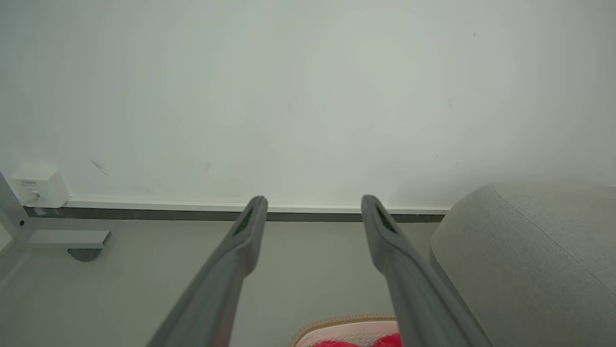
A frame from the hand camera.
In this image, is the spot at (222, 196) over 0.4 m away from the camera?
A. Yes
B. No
A
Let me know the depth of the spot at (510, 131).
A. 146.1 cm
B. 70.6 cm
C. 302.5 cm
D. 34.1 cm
B
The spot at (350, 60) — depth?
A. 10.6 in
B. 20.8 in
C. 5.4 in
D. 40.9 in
B
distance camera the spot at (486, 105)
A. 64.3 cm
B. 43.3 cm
A
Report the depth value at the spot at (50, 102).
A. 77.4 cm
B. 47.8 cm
B
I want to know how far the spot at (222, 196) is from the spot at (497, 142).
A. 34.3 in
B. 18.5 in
A
